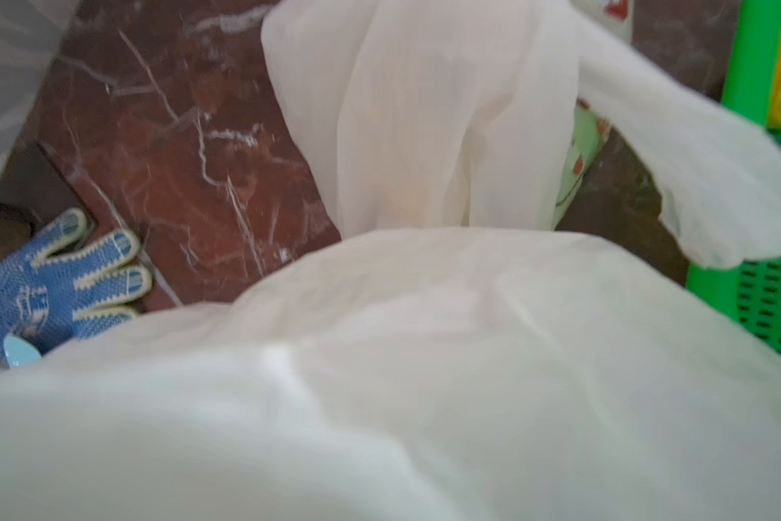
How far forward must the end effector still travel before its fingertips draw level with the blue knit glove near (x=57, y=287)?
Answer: Still 9.0in.
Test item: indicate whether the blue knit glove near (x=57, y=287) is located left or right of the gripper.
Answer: Hmm, left.
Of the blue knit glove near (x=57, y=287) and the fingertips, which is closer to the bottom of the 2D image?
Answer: The fingertips are closer to the bottom edge than the blue knit glove near (x=57, y=287).
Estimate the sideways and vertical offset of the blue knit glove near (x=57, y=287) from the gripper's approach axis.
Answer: It's 13.8in to the left and 2.9in down in the gripper's frame.
